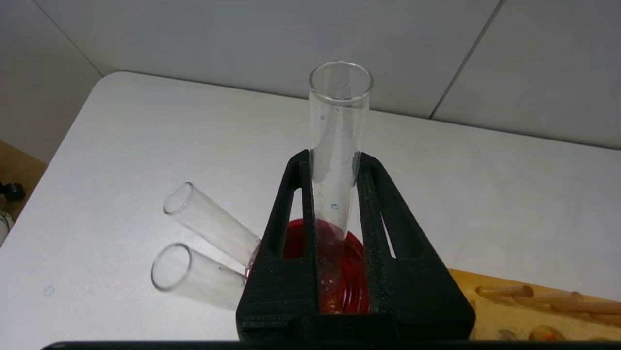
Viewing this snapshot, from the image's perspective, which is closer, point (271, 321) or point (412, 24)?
point (271, 321)

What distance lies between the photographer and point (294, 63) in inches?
12.32

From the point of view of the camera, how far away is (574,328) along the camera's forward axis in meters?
0.18

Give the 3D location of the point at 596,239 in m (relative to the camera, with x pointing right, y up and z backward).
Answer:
(0.271, -0.063, -0.291)

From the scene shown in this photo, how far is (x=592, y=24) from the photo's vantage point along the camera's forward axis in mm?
216

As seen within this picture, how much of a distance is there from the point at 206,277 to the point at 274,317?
0.24 meters

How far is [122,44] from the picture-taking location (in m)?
0.34

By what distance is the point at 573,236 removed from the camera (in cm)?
29.3

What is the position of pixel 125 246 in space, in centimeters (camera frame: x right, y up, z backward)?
(-17.3, -7.0, -29.6)

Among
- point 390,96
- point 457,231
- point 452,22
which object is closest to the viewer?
point 452,22

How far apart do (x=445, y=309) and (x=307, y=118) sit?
0.30 metres

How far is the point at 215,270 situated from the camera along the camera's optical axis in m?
0.29

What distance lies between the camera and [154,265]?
0.29m

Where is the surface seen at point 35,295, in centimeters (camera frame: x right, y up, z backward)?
(-24.5, -11.0, -28.0)

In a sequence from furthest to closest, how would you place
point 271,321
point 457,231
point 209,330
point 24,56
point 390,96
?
point 24,56 > point 390,96 > point 457,231 > point 209,330 > point 271,321

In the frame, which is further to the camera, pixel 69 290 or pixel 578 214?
pixel 578 214

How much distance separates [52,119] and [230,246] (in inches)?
19.18

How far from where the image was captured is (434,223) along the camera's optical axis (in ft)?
0.98

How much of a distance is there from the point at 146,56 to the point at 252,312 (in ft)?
1.19

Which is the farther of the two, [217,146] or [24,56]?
[24,56]

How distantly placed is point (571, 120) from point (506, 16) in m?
0.15

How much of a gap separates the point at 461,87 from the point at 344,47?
0.12 meters

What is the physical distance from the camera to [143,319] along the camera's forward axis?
27.0 centimetres
